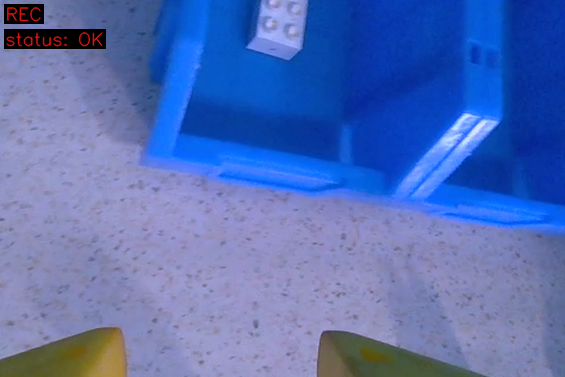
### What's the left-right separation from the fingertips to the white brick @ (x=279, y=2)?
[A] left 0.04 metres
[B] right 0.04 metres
B

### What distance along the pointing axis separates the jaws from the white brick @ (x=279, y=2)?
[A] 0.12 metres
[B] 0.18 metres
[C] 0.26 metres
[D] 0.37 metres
C

